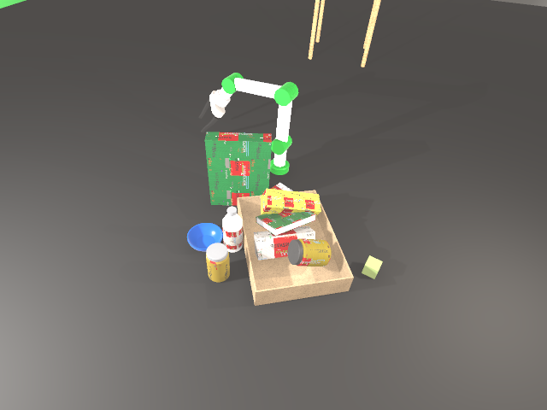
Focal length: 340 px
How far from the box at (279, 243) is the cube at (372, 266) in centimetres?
around 30.9 centimeters
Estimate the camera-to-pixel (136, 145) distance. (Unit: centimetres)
around 156.2 centimeters
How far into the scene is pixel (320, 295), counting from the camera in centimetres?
around 105.0 centimeters
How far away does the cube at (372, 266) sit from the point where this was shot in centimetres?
around 108.7 centimeters
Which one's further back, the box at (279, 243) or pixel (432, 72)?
pixel (432, 72)
